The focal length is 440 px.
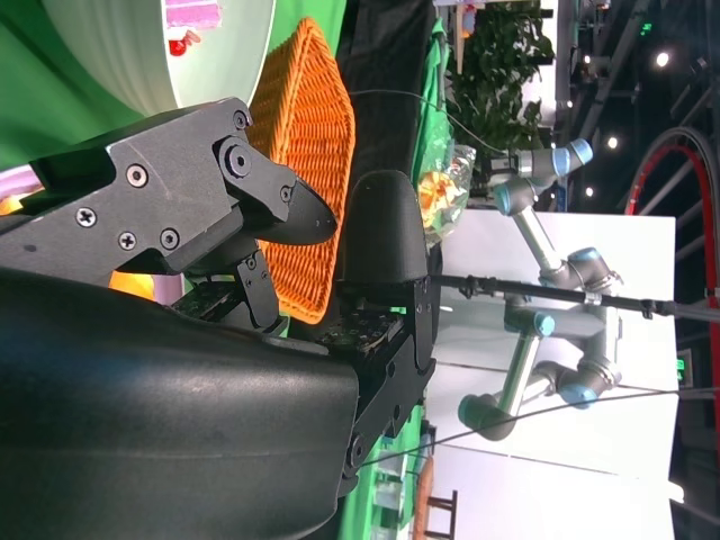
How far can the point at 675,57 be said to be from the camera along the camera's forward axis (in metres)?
4.18

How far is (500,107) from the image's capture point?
4.05 metres

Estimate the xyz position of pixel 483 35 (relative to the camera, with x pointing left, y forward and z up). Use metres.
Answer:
(-1.069, 3.932, 2.120)

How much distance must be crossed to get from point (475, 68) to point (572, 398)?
342.6 cm

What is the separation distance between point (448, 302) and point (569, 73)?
15.845ft

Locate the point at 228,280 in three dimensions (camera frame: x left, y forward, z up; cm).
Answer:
(5.1, 16.5, -0.4)

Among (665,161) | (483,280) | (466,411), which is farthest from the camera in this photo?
(665,161)

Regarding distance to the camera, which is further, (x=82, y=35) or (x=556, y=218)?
(x=556, y=218)

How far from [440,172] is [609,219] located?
3.681ft

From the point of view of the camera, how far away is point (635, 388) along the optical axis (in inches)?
66.04

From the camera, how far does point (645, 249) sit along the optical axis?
5.750 ft

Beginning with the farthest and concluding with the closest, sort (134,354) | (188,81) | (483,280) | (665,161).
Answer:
(665,161) → (483,280) → (188,81) → (134,354)

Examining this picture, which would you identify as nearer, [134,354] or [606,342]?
[134,354]

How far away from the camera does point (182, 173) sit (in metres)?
0.10

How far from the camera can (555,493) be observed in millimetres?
1660

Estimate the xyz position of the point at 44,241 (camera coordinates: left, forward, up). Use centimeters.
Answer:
(5.6, 7.6, 0.5)

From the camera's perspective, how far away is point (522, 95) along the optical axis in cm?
406.2

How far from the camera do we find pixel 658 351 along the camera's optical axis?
167.3 centimetres

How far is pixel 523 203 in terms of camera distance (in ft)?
5.09

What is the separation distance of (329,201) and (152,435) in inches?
19.34

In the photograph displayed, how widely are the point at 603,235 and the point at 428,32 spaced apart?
118.5cm

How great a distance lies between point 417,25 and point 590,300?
0.79 m

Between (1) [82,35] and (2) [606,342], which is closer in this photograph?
(1) [82,35]
